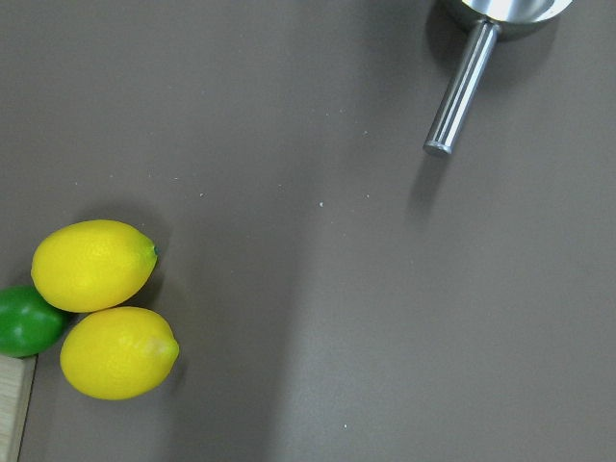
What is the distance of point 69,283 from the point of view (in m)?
0.31

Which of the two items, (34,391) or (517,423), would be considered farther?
(34,391)

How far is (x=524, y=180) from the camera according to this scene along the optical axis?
33.9 centimetres

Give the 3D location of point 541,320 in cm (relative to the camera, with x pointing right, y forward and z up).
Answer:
(17.7, 33.9, -7.0)

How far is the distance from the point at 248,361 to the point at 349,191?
15.9 cm

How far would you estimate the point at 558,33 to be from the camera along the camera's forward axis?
1.103 feet

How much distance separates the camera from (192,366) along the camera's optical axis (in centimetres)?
36.3

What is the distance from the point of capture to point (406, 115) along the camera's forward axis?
346 mm

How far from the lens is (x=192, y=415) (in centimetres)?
36.3

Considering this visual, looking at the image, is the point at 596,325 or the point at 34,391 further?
the point at 34,391

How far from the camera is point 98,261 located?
1.026ft

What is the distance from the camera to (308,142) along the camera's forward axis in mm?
353

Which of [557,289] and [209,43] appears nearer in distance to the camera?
[557,289]

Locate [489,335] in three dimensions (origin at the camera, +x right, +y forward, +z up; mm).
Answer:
(139, 342, -81)

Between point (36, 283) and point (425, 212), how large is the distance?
0.960 ft

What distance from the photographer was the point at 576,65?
0.34 metres

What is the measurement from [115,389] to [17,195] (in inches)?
7.50

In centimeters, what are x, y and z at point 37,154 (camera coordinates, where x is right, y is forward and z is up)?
(-22.9, 37.3, 6.3)

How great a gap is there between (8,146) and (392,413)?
386mm

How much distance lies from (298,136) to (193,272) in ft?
0.46

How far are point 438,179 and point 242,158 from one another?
156 millimetres
